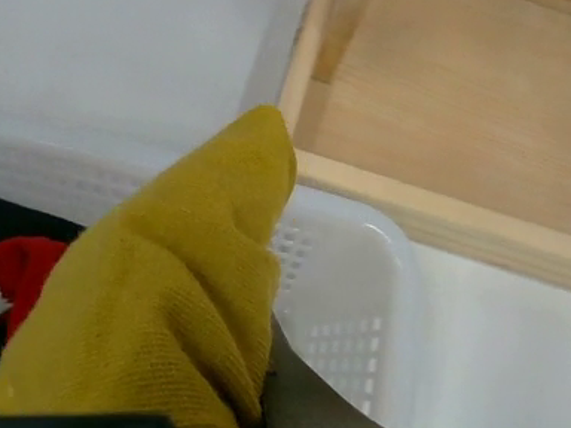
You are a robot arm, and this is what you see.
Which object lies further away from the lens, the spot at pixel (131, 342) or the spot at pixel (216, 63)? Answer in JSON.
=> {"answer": "spot at pixel (216, 63)"}
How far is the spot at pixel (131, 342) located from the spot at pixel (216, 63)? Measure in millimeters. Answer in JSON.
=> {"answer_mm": 373}
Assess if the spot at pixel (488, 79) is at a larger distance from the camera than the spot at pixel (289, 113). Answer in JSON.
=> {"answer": true}
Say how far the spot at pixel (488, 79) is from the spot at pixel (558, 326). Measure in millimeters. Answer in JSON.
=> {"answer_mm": 185}
